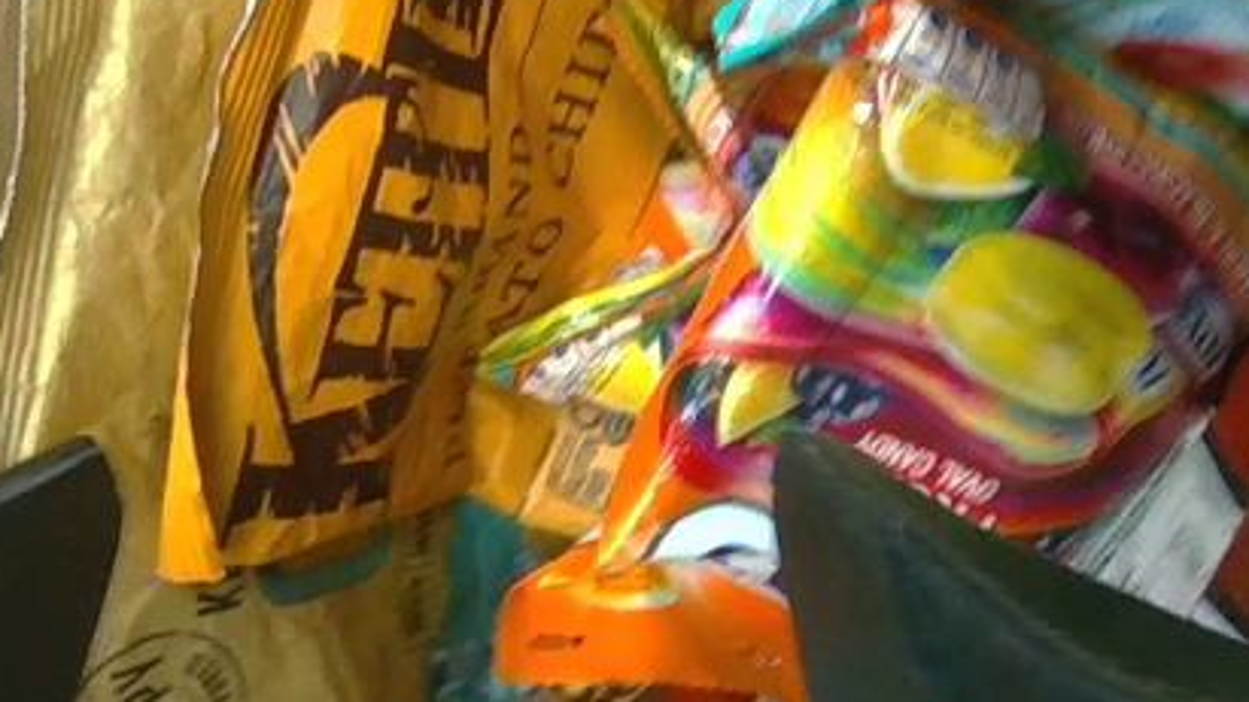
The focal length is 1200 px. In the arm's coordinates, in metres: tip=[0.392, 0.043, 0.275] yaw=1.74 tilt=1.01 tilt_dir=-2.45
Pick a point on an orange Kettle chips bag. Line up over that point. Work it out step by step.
Orange Kettle chips bag: pixel (439, 159)
Going straight down, the gripper lands at: (765, 391)
Offset right in the image ≈ -0.073 m
Offset up in the image ≈ 0.046 m
Image right, in the arm's axes = (cos(yaw), sin(yaw)) = (cos(1.74), sin(1.74)) = (-0.168, 0.986)
Image up, in the arm's axes = (-sin(yaw), cos(yaw)) = (-0.986, -0.168)
Move = offset right · image right + offset up · image up = -0.073 · (-0.168, 0.986) + 0.046 · (-0.986, -0.168) = (-0.033, -0.080) m
Target = tip + move = (0.392, 0.043) + (-0.033, -0.080) = (0.359, -0.037) m
Distance to move = √((-0.033)² + (-0.080)²) = 0.087 m
Already lined up (within 0.02 m)? 0.087 ≥ 0.02, so no
